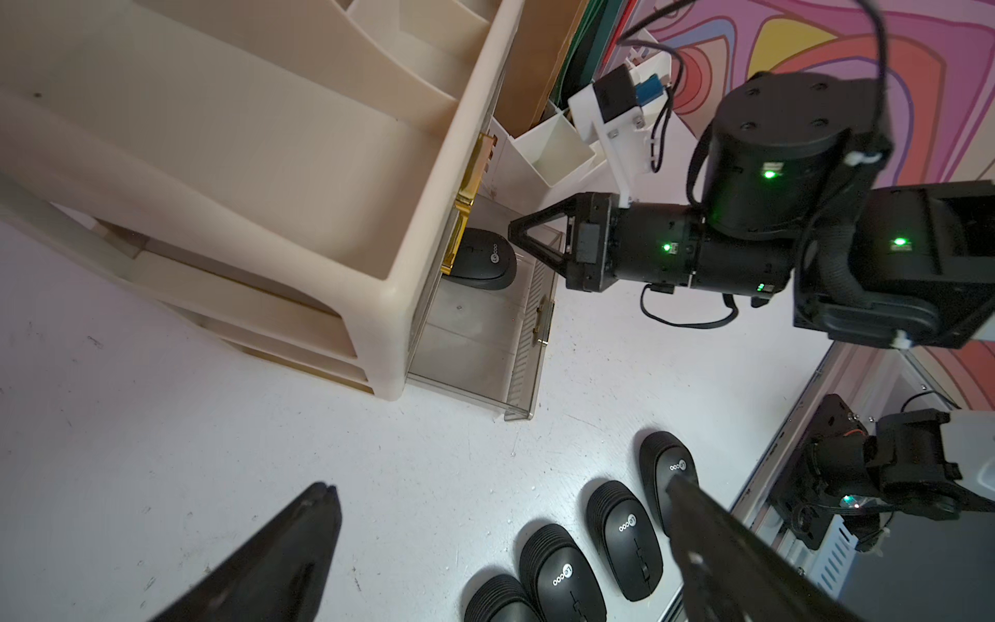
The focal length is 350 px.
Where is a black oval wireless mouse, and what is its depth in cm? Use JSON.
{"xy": [623, 534], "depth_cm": 33.5}
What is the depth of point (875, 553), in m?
0.43
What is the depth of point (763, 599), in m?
0.06
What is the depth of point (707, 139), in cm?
21.9
